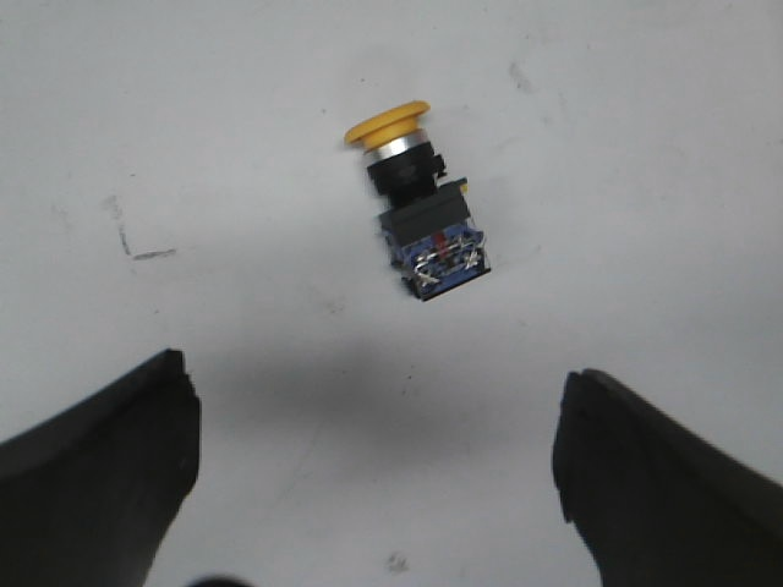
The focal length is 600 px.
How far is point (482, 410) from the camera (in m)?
0.277
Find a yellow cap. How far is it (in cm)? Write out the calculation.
Location: (395, 122)
Opposite edges: (351, 142), (428, 108)
Apparent span = sqrt((428 - 351)**2 + (142 - 108)**2) = 84 px
Actual span ~ 3.4 cm
Depth = focal length * actual span / apparent span = 600 * 3.4 / 84 = 24.3 cm
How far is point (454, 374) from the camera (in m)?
0.275
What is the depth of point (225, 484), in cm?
25.8
